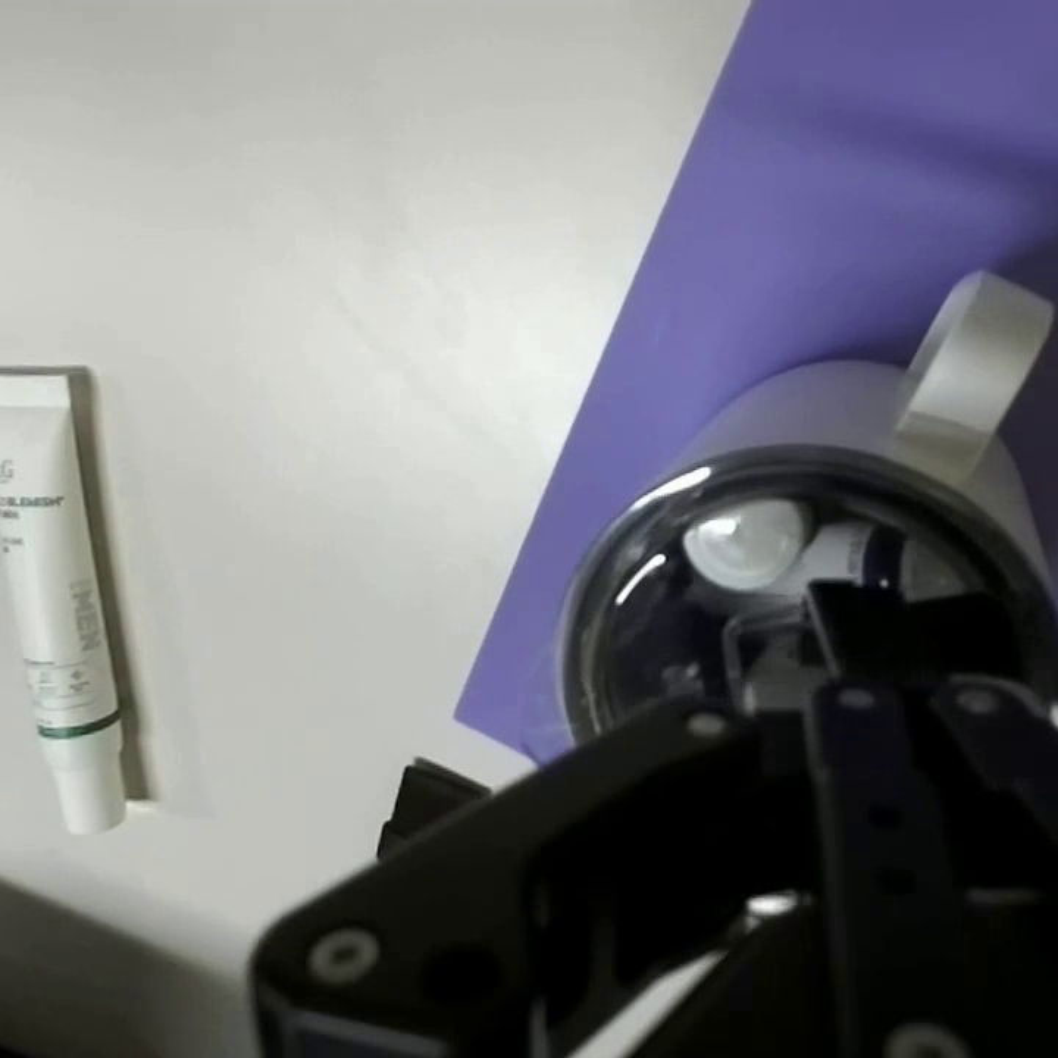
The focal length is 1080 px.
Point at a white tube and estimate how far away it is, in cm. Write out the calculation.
Location: (21, 401)
Edge pixels: (18, 375), (87, 831)
Size in pixels = √((87 − 18)² + (831 − 375)²) = 461 px
True size ≈ 14.3 cm
Depth = focal length × true size / size in pixels = 1080 × 14.3 / 461 = 33.5 cm
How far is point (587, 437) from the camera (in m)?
0.280
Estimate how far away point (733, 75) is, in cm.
24.6
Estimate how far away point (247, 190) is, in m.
0.283
